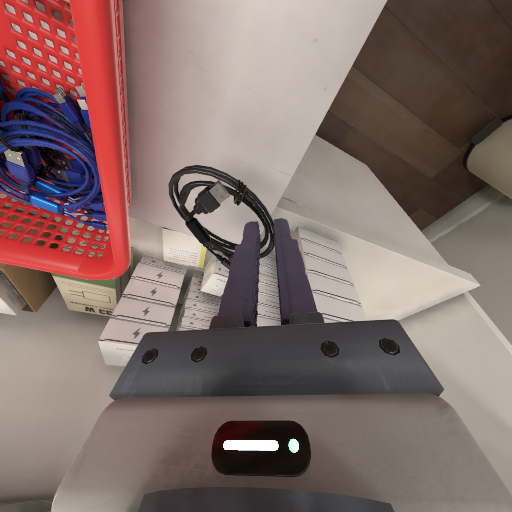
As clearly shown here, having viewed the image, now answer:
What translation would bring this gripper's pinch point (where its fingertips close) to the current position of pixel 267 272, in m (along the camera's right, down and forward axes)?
(0.011, 0.051, 0.176)

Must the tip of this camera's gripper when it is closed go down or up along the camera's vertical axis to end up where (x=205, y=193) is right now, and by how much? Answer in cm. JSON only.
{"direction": "up", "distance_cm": 2.0}

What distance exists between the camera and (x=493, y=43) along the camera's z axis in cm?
66.5

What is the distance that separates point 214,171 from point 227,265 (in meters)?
0.10

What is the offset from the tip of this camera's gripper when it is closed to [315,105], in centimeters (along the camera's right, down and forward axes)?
(4.8, -12.1, 2.4)

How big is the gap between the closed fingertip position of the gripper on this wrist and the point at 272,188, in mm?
110

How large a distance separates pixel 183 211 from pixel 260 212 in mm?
56

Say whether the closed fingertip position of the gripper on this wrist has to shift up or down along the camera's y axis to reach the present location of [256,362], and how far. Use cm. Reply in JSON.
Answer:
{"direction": "down", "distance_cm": 5.1}

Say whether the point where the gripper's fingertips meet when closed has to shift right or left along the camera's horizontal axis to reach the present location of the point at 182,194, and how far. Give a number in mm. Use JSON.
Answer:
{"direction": "left", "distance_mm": 61}

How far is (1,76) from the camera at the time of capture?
174 mm

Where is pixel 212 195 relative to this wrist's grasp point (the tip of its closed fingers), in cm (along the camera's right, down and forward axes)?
(-3.9, -2.0, -2.8)

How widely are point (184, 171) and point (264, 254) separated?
0.09m

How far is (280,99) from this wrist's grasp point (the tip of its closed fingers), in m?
0.13

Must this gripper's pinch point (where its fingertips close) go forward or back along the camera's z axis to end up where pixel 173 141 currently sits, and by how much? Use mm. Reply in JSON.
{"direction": "forward", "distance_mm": 48}

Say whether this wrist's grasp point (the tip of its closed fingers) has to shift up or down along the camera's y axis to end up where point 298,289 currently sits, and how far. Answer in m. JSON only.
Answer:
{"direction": "down", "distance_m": 0.037}

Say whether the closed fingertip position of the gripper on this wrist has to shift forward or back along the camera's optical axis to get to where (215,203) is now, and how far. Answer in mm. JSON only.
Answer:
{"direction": "back", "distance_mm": 25}

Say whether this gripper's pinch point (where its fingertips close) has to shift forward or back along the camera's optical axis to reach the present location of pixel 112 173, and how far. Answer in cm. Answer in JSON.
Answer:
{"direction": "back", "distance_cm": 2.9}

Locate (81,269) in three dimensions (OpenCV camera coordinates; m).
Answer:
(-0.198, 0.015, 0.227)

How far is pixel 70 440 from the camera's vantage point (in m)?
0.32

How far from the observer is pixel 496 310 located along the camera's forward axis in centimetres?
89.3
